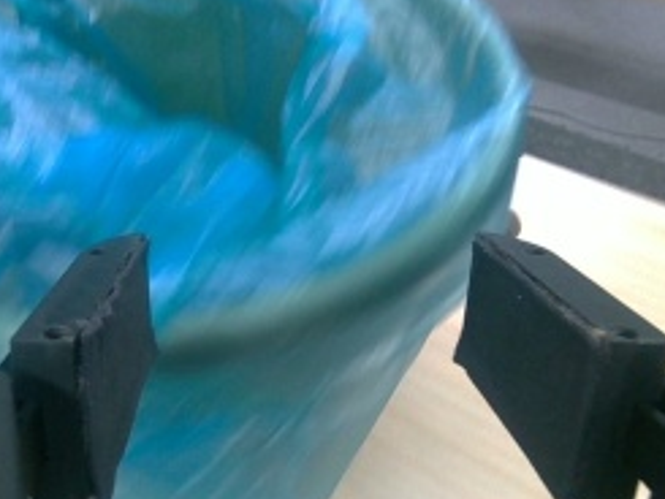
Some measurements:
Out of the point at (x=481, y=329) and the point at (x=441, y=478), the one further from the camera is the point at (x=441, y=478).
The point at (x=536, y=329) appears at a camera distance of 8.6cm.
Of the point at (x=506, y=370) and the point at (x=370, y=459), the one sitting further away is the point at (x=370, y=459).
